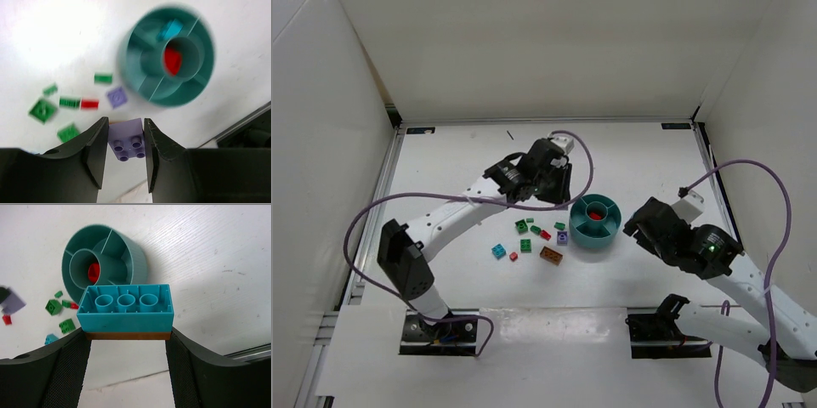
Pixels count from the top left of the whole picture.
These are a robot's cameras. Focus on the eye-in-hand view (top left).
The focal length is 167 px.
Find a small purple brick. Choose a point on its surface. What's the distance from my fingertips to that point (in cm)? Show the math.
Where the fingertips would meet: at (126, 122), depth ~ 14.9 cm
Small purple brick: at (127, 141), depth ~ 14.3 cm
Ahead = object depth - fingertip depth = 14.3 - 14.9 = -0.6 cm
Right of the fingertips ~ 0.1 cm
Down from the fingertips ~ 1.7 cm
Straight-line distance = sqrt(ahead**2 + right**2 + down**2) = sqrt((-0.6)**2 + 0.1**2 + 1.7**2) = 1.8 cm
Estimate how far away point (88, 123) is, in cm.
32.7
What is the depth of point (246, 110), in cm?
43.1
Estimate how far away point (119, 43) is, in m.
0.32
